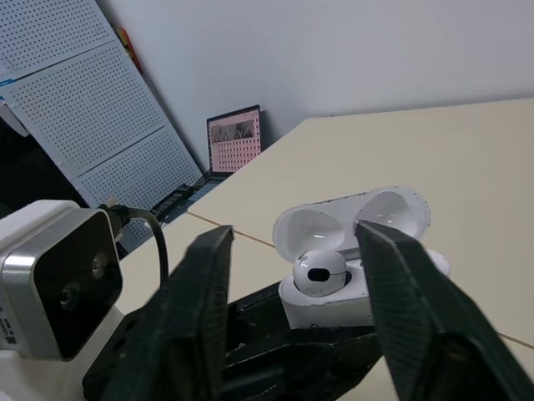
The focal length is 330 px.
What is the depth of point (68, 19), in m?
1.124
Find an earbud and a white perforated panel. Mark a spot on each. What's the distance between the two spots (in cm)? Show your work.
Earbud: pixel (321, 268), depth ≈ 9.8 cm
White perforated panel: pixel (75, 83), depth ≈ 115.8 cm
Difference in the image plane ≈ 83.8 cm
Depth difference = 115.8 - 9.8 = 106.0 cm
Total distance = √(difference in the image plane² + depth difference²) = √(83.8² + 106.0²) = 135.1 cm
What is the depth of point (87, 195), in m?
1.221
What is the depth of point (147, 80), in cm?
134.2
